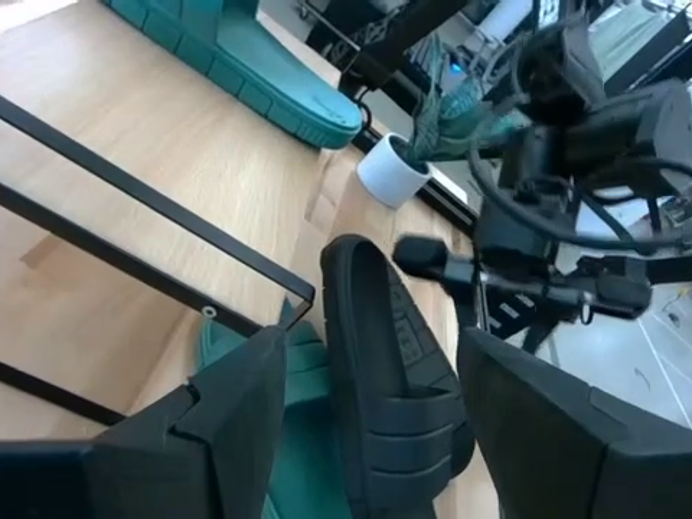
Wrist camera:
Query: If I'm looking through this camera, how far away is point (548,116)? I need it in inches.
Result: 15.0 in
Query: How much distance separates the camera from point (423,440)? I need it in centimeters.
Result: 33.8 cm
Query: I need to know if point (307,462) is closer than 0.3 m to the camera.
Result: no
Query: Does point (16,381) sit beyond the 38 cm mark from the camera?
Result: no
